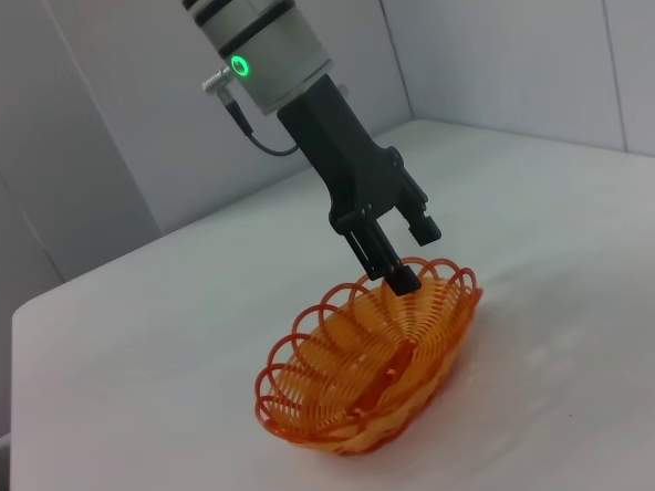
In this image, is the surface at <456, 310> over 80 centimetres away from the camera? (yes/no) No
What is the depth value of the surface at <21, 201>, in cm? 103.7 centimetres
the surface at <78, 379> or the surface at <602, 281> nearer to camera The surface at <602, 281>
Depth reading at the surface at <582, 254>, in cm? 50.2 centimetres
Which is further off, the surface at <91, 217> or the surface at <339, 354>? The surface at <91, 217>
